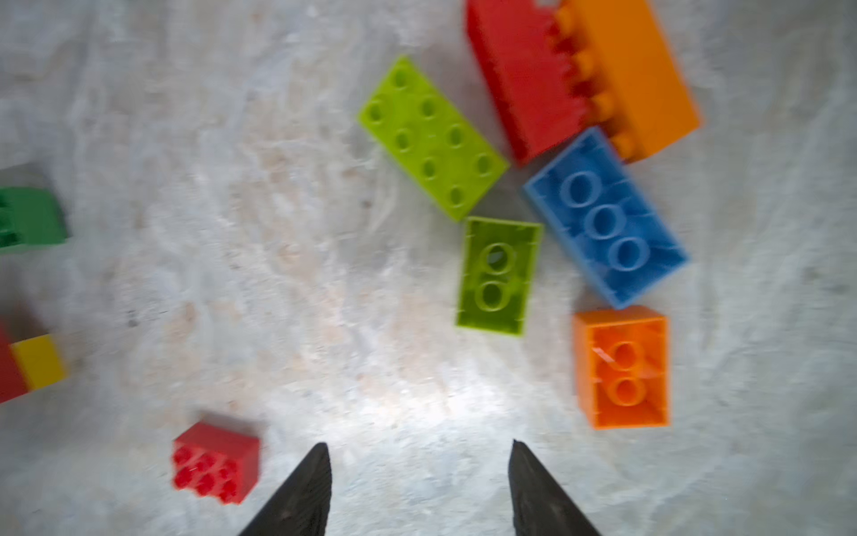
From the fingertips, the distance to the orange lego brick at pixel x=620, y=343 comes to 10 centimetres.
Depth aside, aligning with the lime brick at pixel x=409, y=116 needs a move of 0 centimetres to the left and 9 centimetres up.
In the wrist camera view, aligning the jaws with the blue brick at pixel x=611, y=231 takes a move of 8 centimetres to the right and 5 centimetres up.
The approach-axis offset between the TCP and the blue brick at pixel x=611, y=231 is 6 centimetres.
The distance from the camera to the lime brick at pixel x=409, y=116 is 13 centimetres.
